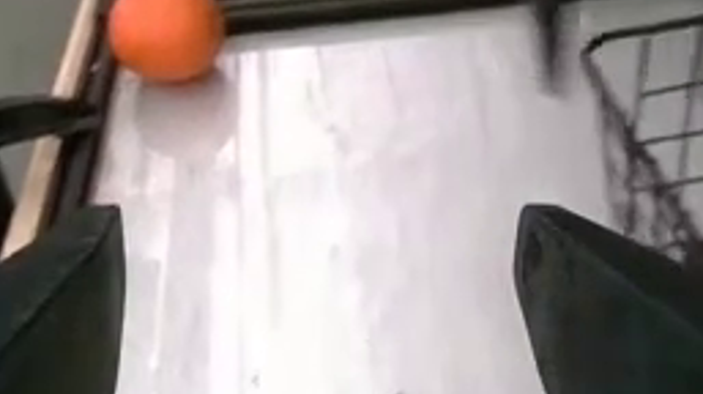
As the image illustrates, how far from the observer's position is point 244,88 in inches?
23.43

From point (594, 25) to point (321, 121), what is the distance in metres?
0.204

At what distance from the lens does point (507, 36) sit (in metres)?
0.616

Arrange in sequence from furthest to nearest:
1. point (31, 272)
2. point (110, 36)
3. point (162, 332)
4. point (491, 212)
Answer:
1. point (110, 36)
2. point (491, 212)
3. point (162, 332)
4. point (31, 272)

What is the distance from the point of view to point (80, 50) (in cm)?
62.1

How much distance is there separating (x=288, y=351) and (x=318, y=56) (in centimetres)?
24.2

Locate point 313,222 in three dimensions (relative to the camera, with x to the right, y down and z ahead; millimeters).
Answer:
(-23, 14, 506)

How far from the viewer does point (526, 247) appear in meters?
0.109

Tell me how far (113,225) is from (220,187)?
43.4cm

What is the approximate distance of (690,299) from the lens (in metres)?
0.083

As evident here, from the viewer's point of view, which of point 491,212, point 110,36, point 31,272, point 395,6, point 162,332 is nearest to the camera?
point 31,272

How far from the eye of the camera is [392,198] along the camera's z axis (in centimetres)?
51.5

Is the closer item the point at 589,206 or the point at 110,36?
the point at 589,206

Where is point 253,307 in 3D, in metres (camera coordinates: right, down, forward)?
(-0.052, 0.057, 0.466)

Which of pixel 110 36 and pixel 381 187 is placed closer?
pixel 381 187

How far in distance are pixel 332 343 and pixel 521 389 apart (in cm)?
9.0

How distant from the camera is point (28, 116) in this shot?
0.534m

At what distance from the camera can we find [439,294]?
466 millimetres

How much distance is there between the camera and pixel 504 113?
1.842ft

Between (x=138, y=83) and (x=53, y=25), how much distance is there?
1738 millimetres

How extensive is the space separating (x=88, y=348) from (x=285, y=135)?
47.5 centimetres

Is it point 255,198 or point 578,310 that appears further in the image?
point 255,198

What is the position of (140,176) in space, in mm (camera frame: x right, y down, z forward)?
(-131, -13, 539)
